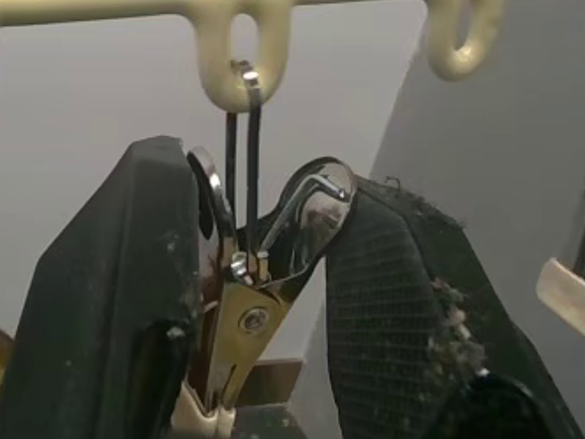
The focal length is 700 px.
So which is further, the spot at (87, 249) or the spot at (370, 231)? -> the spot at (370, 231)
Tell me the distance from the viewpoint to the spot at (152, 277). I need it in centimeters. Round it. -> approximately 7 centimeters
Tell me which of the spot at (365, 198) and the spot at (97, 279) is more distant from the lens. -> the spot at (365, 198)
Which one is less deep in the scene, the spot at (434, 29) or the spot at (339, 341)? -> the spot at (339, 341)
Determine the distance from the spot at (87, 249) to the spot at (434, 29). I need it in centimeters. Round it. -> approximately 10 centimeters
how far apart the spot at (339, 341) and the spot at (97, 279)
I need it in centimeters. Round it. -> approximately 4 centimeters
